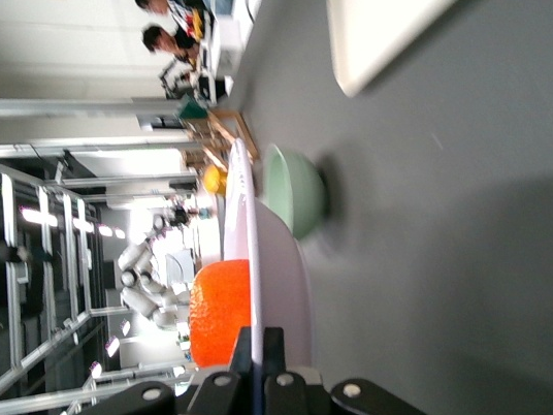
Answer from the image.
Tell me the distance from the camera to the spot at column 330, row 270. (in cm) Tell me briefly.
Roughly 50.0 centimetres.

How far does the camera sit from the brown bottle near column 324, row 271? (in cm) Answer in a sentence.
This photo doesn't show any brown bottle.

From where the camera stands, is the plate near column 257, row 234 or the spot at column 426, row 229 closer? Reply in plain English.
The plate near column 257, row 234, by the look of it.

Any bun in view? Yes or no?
No

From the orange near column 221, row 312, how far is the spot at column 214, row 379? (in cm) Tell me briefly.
8.6 centimetres

